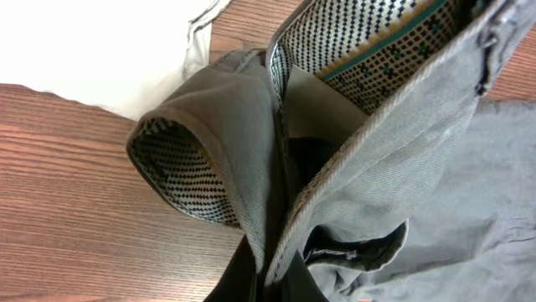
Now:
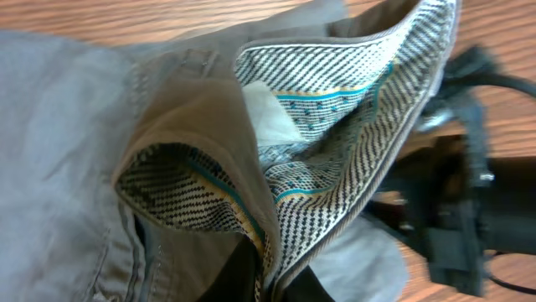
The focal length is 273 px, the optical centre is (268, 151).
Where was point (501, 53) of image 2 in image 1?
out of view
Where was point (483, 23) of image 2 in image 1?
out of view
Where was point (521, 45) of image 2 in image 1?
out of view
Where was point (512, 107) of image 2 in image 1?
out of view
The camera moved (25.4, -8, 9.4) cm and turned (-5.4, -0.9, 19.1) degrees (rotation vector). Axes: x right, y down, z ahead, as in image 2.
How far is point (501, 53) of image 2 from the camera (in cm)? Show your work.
Match in image 1: out of view, so can't triangulate
Depth by eye ≈ 25.7 cm
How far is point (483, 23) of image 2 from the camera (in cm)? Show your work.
Match in image 1: out of view, so can't triangulate
Depth by eye ≈ 24.9 cm
